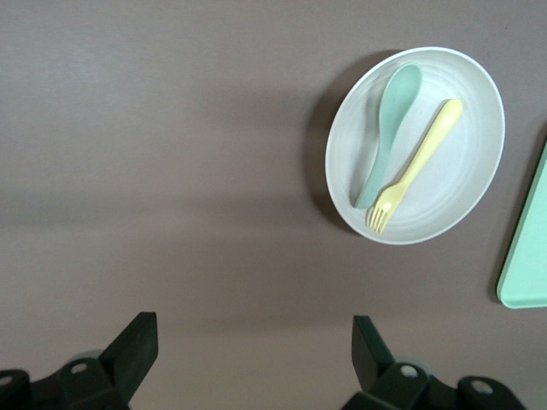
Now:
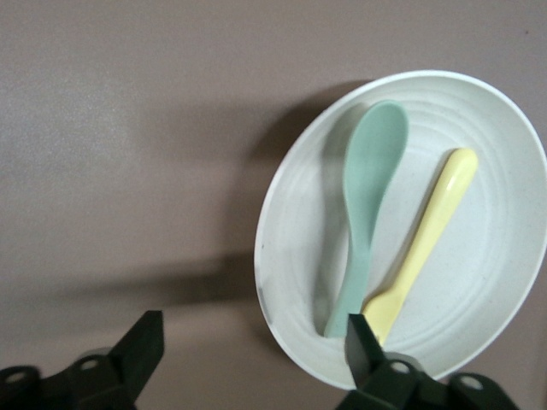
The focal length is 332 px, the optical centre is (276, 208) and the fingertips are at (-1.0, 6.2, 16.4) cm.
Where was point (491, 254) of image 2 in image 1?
[464, 171]
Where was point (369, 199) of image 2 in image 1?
[393, 123]
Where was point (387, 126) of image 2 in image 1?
[409, 79]
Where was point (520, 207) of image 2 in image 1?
[486, 142]
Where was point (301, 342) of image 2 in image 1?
[343, 207]
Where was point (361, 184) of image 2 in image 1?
[389, 113]
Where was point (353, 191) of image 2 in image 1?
[384, 117]
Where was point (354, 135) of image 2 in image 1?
[389, 82]
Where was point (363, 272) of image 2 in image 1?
[384, 168]
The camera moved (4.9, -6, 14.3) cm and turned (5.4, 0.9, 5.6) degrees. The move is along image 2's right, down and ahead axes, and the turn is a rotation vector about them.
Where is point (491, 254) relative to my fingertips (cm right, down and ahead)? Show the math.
In image 1: (464, 171)
Lens distortion: small
With the camera's turn undone = (464, 171) rotated by (-5.4, -0.9, -5.6) degrees = (453, 185)
Shift in y = 185 − 254 = -69 px
Pixels from centre = 185 − 208 = -23 px
Depth = (focal length × move down − pixels from centre × move ahead) / shift = (332 × (-6) − (-23) × 14.3) / (-69) = (-1992 − (-328.9)) / (-69) = -1663.1 / (-69) = 24.1 cm
Right of the camera ≈ 15.8 cm
Down from the camera ≈ 3.3 cm
From the fingertips = (right, down, depth) − fingertips = (15.8, 3.3, 24.1) − (-1.0, 6.2, 16.4) = (16.8, -2.9, 7.7) cm
Would the fingertips close on that exact spot? no
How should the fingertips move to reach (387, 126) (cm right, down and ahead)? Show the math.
In image 1: (409, 79)
Lens distortion: small, but there's too little parallax to triangulate reliably
Estimated depth ≈ 18.2 cm
Right of the camera = (x − centre x) × depth / focal length = (387 − 276) × 18.2 / 332 = 6.1 cm
Down from the camera = (y − centre y) × depth / focal length = (126 − 208) × 18.2 / 332 = -4.5 cm
From the fingertips = (right, down, depth) − fingertips = (6.1, -4.5, 18.2) − (-1.0, 6.2, 16.4) = (7.1, -10.7, 1.8) cm
Would the fingertips close on that exact spot? no
